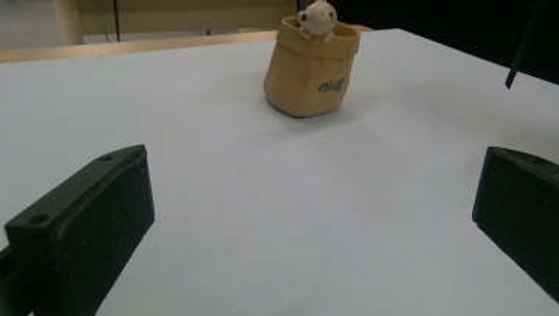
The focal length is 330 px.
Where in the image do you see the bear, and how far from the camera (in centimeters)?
(318, 17), 25.3 centimeters

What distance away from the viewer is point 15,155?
0.695 feet

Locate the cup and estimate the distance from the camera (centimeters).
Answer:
[309,68], 28.1 centimeters

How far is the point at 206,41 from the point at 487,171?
0.493 m

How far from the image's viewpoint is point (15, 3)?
8.651 ft

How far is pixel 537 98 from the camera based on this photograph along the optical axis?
46.0 centimetres

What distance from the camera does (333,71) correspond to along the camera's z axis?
0.290m

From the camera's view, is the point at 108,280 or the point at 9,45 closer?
the point at 108,280

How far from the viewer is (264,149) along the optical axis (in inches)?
10.26

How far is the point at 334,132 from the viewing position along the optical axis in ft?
0.977

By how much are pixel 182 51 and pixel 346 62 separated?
22.0 cm

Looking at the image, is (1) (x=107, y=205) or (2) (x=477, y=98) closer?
(1) (x=107, y=205)

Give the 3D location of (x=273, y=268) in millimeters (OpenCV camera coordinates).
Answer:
(-3, 59, 173)

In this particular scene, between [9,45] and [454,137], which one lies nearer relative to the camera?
[454,137]

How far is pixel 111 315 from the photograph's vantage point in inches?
5.59

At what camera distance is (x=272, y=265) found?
0.572 ft

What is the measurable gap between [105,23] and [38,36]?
1181mm

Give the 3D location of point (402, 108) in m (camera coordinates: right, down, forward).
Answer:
(0.139, -0.056, 0.367)

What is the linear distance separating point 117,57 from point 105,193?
35.2cm
